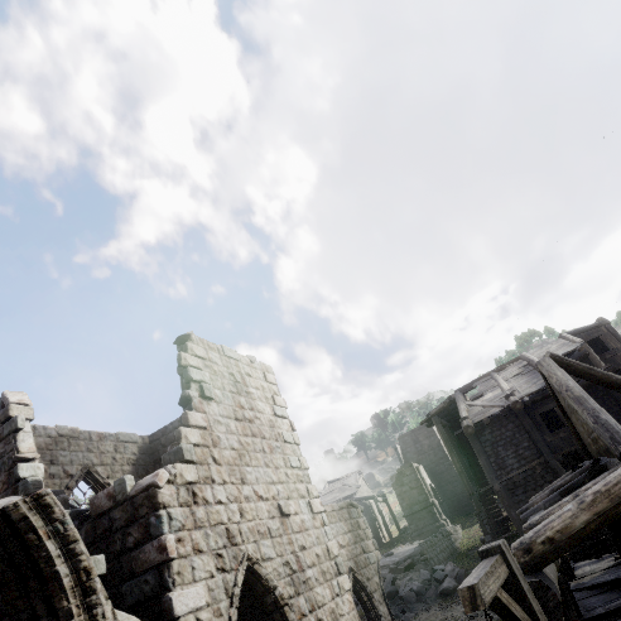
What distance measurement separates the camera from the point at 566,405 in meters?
11.3

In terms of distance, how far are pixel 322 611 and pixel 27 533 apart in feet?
22.4

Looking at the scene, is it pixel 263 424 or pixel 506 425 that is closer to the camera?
pixel 263 424

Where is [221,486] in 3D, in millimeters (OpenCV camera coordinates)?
(-1885, 3794, 8323)

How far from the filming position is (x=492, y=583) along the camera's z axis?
11.5 ft

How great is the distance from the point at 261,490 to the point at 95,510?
3595 millimetres

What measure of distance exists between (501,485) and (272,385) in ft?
42.3

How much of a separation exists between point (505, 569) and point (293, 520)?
6.83 metres

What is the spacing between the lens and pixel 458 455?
1038 inches

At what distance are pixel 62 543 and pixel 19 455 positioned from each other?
5.29 m

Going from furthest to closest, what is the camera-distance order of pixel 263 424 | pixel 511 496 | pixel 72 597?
pixel 511 496 > pixel 263 424 > pixel 72 597

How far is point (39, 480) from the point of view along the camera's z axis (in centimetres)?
868

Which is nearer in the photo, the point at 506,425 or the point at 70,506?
the point at 70,506

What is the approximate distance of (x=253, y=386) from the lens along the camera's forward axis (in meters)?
12.0

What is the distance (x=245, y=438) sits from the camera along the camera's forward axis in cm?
1011

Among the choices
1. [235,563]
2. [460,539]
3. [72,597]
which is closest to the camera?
[72,597]

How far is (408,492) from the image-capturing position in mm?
34811

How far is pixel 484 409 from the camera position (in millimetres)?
20457

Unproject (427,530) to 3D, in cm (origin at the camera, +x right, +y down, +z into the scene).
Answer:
(995, 1900, 3284)

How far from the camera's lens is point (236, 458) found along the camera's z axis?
932cm

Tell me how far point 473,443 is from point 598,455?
30.1 ft

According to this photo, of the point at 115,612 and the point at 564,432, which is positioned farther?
the point at 564,432

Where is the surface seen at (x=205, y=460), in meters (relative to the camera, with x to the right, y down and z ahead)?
(-2.23, 3.23, 8.37)
